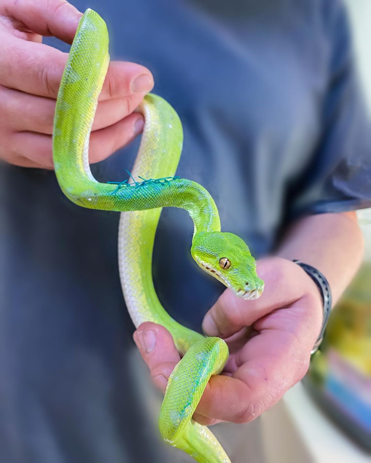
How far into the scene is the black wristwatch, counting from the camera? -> Depth: 40.3 cm.
